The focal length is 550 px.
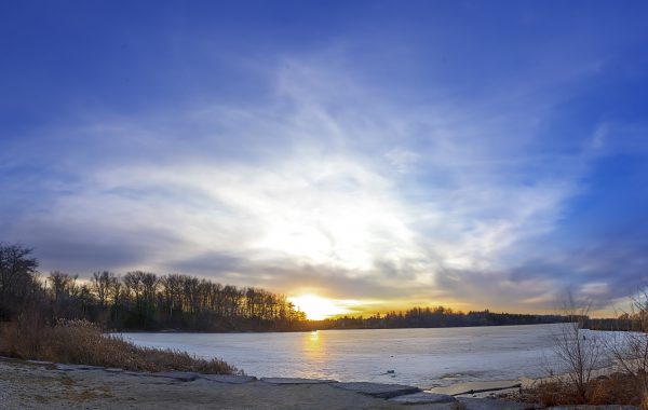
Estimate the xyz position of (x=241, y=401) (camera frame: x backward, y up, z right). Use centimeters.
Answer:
(-1405, -500, -210)

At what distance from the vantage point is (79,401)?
41.3 feet

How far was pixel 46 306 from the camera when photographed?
34.2m

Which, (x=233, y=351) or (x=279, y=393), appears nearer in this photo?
(x=279, y=393)

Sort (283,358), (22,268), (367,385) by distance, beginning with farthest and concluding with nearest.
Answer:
(22,268)
(283,358)
(367,385)

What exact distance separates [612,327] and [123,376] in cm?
1467

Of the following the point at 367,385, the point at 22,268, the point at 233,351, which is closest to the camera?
the point at 367,385

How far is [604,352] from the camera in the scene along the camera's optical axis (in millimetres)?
14828

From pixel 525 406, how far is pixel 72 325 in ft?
69.5

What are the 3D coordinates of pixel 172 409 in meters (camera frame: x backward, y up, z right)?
(-12.48, -4.61, -3.42)

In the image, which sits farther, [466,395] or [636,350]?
[466,395]

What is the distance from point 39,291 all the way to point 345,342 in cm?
3896

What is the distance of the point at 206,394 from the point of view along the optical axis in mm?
15188

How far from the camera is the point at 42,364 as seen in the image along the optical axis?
778 inches

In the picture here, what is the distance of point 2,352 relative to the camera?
74.4ft

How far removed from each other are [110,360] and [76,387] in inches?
313

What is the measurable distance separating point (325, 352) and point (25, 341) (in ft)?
100

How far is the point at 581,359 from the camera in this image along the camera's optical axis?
1396cm

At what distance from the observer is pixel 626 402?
13.1 meters

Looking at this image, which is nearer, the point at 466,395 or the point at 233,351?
the point at 466,395

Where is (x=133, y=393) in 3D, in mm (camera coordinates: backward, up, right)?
(-14555, -4952, -5009)

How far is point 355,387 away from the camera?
16984 millimetres

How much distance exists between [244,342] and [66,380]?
60448 millimetres
